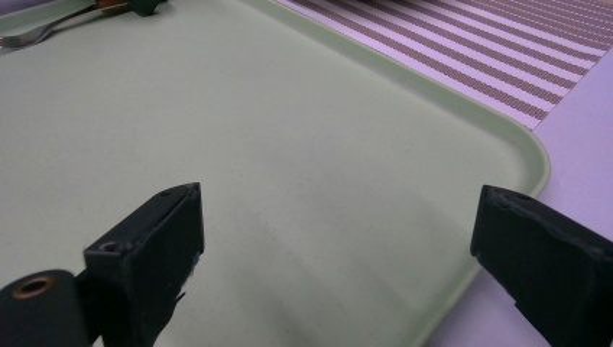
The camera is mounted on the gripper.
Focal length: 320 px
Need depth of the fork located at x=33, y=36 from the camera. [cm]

Around 26.1 centimeters.

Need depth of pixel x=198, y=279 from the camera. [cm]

Around 13.2 centimeters.

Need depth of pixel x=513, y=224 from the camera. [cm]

Around 7.8 centimeters.

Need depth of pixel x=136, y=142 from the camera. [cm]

Around 18.5 centimeters.

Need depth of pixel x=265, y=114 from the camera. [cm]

Around 19.6 centimeters.

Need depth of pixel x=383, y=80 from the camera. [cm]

Around 21.4 centimeters.

